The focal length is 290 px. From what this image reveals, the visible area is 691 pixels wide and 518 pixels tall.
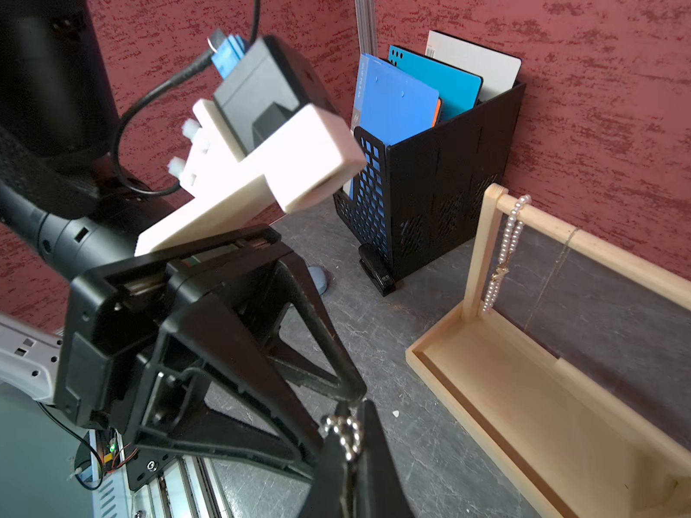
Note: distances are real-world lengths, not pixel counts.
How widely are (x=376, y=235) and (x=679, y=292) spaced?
38.9 centimetres

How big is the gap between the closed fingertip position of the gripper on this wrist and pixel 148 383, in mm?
74

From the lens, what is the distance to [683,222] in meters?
0.425

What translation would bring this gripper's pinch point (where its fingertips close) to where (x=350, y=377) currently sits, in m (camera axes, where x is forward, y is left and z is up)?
(0.057, 0.001, -0.008)

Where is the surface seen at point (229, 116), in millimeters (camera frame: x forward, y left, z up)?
(111, 44, 51)

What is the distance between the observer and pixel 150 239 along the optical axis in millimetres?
131

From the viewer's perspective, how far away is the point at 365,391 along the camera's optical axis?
0.157m

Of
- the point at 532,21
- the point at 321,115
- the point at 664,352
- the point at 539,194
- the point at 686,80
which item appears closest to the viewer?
the point at 321,115

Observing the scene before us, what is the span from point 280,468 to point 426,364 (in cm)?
37.7

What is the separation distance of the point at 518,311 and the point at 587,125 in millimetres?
305

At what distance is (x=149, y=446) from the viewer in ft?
0.384

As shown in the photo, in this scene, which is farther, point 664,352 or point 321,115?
point 664,352

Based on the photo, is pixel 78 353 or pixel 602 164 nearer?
pixel 78 353

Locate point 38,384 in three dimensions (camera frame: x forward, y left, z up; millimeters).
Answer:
(334, 338, -129)

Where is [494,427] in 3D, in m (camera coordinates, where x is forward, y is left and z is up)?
(0.387, -0.200, -0.210)

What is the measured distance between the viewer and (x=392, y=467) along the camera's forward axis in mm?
68

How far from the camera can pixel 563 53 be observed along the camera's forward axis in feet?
1.420

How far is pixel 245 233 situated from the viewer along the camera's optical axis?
16.1 cm

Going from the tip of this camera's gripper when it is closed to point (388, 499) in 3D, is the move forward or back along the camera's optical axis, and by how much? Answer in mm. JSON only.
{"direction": "back", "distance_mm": 36}

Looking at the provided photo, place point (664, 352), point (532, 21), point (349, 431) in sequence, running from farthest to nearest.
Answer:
point (532, 21), point (664, 352), point (349, 431)

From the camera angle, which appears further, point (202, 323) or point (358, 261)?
point (358, 261)

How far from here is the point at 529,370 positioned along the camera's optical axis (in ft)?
1.388

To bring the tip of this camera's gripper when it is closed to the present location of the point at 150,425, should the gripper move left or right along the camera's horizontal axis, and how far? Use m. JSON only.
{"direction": "left", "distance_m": 0.077}

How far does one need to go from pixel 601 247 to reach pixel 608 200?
0.343 meters

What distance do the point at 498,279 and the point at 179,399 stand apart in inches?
14.46

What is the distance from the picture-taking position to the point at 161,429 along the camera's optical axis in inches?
4.55

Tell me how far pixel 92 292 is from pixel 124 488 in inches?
19.30
